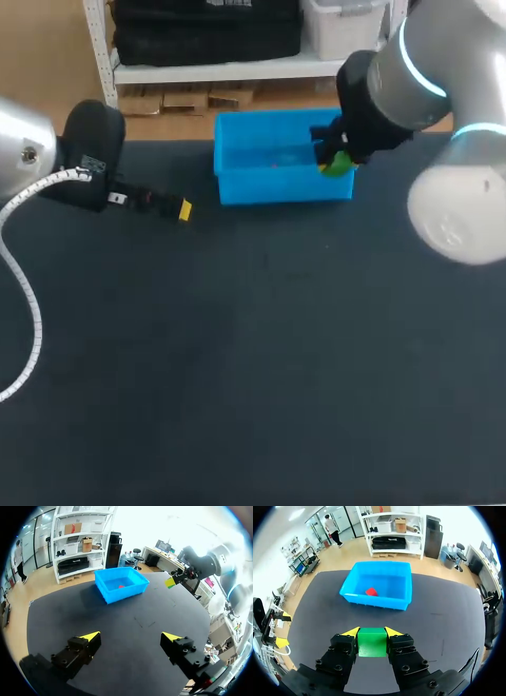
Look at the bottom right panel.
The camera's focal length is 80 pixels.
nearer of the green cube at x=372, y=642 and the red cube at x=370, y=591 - The green cube
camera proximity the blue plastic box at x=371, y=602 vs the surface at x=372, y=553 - The blue plastic box at x=371, y=602
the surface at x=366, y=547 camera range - 2.0 m
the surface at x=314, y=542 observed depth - 2.7 m
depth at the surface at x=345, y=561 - 1.8 m
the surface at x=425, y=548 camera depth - 1.4 m
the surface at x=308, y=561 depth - 2.4 m
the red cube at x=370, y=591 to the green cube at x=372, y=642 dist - 0.2 m
